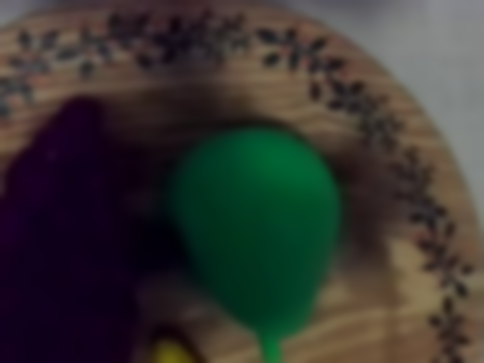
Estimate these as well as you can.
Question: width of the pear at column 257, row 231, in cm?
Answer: 6.0 centimeters

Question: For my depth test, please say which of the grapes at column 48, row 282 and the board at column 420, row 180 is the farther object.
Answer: the board

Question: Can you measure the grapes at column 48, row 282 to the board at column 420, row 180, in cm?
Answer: 16.0 centimeters

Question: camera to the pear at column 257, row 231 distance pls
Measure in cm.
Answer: 19.3 centimeters

